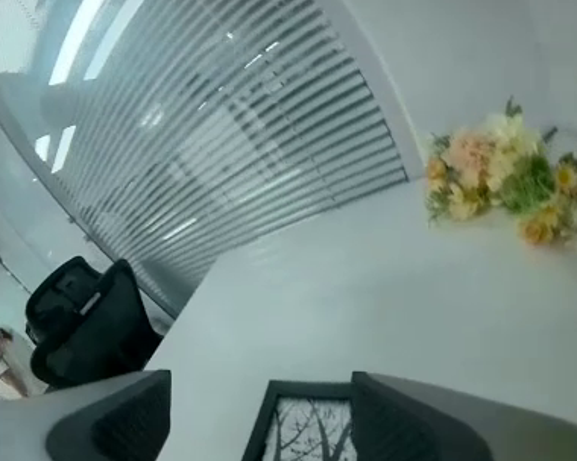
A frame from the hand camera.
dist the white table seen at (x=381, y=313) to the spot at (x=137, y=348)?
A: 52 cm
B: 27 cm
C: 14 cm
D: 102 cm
D: 102 cm
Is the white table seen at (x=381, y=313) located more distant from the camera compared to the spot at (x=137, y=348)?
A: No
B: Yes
A: No
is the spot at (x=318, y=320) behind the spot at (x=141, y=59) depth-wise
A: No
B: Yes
A: No
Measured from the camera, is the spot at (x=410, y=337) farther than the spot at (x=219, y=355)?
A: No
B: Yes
A: No
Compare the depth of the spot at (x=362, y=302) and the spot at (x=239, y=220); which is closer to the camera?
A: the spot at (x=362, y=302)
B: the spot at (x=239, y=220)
A: the spot at (x=362, y=302)
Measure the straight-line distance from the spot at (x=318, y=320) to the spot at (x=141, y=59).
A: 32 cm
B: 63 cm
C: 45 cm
B: 63 cm
